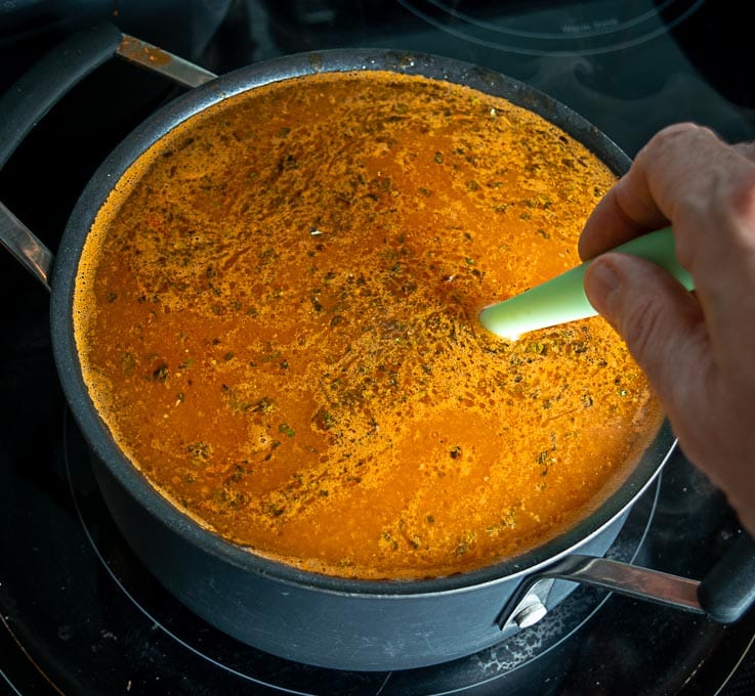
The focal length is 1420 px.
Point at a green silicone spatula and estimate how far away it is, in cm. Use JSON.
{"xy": [572, 291], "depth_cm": 49.1}
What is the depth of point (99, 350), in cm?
57.1
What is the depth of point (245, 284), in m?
0.59
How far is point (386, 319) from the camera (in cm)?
58.0
